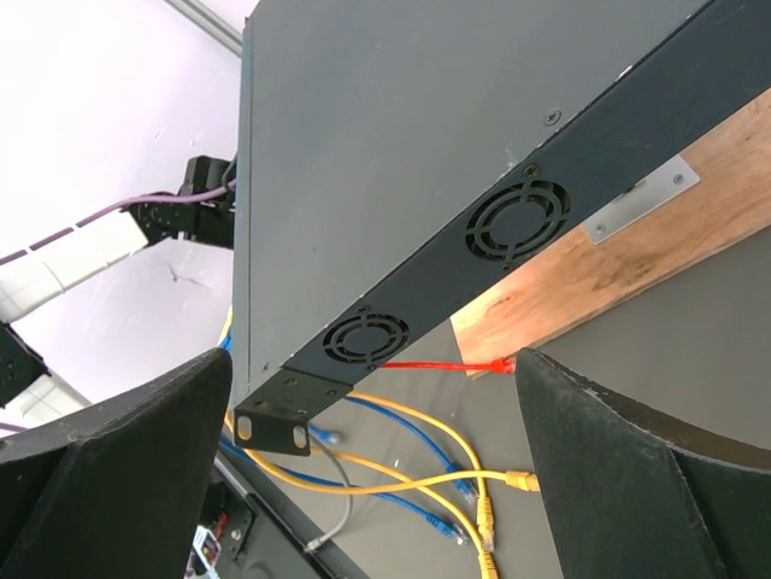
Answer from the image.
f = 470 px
> Which way, left or right, should the robot turn its wrist to bring the brown wooden board at (576, 278) to the middle of the picture?
Right.
> If the robot turns its camera a little to the right, does the brown wooden board at (576, 278) move toward the middle of the view?
Yes.
